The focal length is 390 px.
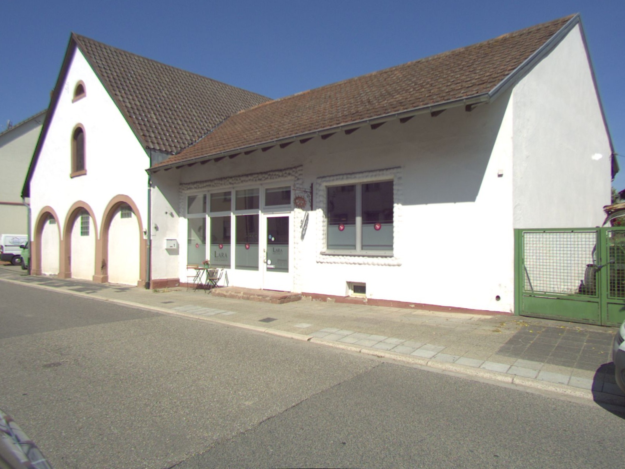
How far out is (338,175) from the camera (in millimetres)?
9597

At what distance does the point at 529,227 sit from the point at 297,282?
219 inches

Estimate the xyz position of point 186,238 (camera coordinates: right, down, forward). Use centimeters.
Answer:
(-433, 14, 1342)

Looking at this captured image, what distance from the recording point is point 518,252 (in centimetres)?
724

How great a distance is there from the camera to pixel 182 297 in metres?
10.9

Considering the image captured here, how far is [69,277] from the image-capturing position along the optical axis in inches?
678

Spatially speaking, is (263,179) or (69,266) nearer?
(263,179)

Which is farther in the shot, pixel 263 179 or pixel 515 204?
pixel 263 179

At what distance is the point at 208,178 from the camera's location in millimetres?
12721

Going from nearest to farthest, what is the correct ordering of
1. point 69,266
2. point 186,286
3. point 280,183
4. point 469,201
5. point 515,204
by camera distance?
point 515,204 → point 469,201 → point 280,183 → point 186,286 → point 69,266

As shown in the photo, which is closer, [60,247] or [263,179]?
[263,179]

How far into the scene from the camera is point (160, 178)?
13209 millimetres

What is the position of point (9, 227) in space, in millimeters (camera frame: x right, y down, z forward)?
(-23225, -535, 30170)

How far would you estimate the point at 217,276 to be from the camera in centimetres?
1236

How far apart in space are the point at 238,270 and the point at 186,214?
317cm

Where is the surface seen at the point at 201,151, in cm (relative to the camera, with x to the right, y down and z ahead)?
(-344, -253, 1216)

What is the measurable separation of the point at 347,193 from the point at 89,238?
10793 millimetres

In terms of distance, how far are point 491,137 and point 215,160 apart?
7175mm

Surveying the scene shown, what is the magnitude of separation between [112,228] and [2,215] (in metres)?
21.8

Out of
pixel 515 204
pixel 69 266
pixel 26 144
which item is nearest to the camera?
pixel 515 204

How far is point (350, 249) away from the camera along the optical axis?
956cm

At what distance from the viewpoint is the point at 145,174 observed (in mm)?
13200

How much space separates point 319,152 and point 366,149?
54.2 inches
